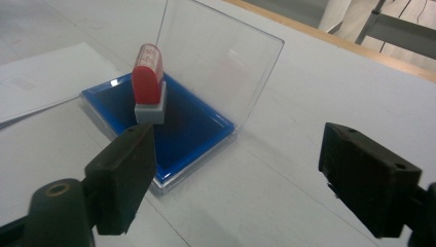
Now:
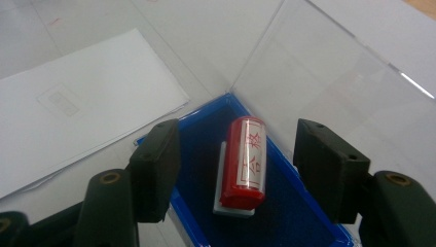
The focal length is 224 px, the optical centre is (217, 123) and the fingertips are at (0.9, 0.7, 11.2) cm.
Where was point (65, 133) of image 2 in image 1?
[24, 98]
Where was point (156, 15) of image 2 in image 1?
[100, 35]
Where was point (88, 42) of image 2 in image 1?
[45, 51]
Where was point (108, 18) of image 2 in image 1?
[61, 38]
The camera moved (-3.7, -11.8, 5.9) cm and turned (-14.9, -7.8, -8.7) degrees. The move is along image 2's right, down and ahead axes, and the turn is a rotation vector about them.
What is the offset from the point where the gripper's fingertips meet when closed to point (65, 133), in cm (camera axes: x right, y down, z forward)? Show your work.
Same point in image 1: (24, 98)
Lens distortion: small
Without the rotation = (24, 98) rotated by (14.9, 7.8, 8.7) degrees = (69, 15)
Shift in y = 15 - 133 = -118 px
Pixels from centre = 15 - 123 = -108 px
Depth = (focal length · move down - pixels from centre · move ahead) / shift = (224 · (-11.8) - (-108) · 5.9) / (-118) = (-2643.2 - (-637.2)) / (-118) = -2006 / (-118) = 17.0 cm
Right of the camera = (x - centre x) · depth / focal length = (65 - 217) · 17.0 / 224 = -11.5 cm
Down from the camera = (y - centre y) · depth / focal length = (133 - 123) · 17.0 / 224 = 0.8 cm
From the fingertips = (right, down, depth) - fingertips = (-11.5, 0.8, 17.0) - (0.9, 0.7, 11.2) = (-12.4, 0.1, 5.8) cm
Between the fingers? no
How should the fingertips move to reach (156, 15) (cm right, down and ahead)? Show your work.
Same point in image 1: (100, 35)
Lens distortion: small
Without the rotation = (100, 35) rotated by (14.9, 7.8, 8.7) degrees = (142, -51)
Shift in y = -51 - 15 = -66 px
Pixels from centre = -51 - 123 = -174 px
Depth = (focal length · move down - pixels from centre · move ahead) / shift = (224 · (-11.8) - (-174) · 5.9) / (-66) = (-2643.2 - (-1026.6)) / (-66) = -1616.6 / (-66) = 24.5 cm
Right of the camera = (x - centre x) · depth / focal length = (156 - 217) · 24.5 / 224 = -6.7 cm
Down from the camera = (y - centre y) · depth / focal length = (15 - 123) · 24.5 / 224 = -11.8 cm
From the fingertips = (right, down, depth) - fingertips = (-6.7, -11.8, 24.5) - (0.9, 0.7, 11.2) = (-7.6, -12.5, 13.3) cm
Between the fingers? no
